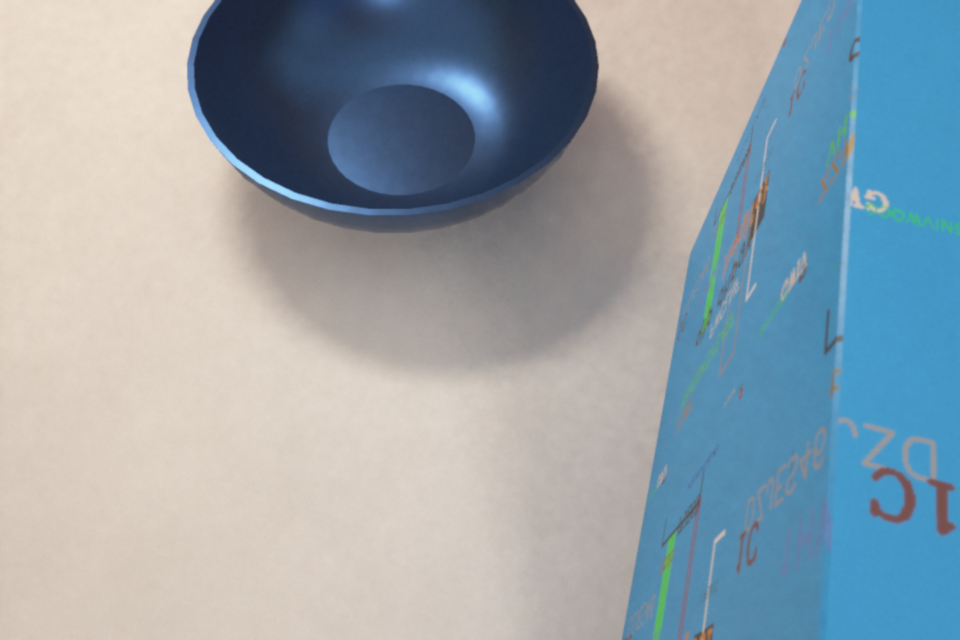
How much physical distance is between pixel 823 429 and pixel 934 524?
0.022 metres

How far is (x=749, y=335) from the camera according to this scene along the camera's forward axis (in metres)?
0.218

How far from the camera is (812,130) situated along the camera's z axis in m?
0.205

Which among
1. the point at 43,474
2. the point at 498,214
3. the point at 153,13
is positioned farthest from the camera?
the point at 153,13

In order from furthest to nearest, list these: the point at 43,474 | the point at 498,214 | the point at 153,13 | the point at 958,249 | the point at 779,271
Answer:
1. the point at 153,13
2. the point at 498,214
3. the point at 43,474
4. the point at 779,271
5. the point at 958,249

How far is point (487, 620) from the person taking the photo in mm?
305

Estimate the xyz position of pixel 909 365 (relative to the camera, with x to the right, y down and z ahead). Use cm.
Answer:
(7.5, 0.8, 14.3)

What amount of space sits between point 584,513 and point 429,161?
0.623ft

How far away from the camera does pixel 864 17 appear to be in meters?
0.189

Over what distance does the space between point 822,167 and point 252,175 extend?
22.5 cm

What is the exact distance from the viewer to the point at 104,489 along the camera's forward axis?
0.325 metres

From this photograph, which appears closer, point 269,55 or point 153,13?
point 269,55

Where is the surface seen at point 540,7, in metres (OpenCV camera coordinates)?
(0.030, -0.156, 0.409)

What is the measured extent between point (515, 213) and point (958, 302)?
0.265 metres

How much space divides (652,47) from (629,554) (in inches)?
11.29

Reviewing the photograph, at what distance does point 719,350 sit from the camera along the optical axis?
0.254 m

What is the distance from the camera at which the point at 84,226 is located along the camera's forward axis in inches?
15.31

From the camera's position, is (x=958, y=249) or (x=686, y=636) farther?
(x=686, y=636)

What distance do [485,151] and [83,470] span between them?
0.766 ft

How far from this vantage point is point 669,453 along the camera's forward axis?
30.1 cm

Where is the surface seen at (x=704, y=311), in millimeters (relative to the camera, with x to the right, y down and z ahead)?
(83, -3, 303)

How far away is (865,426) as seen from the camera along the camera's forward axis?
137mm

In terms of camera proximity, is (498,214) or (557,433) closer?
(557,433)
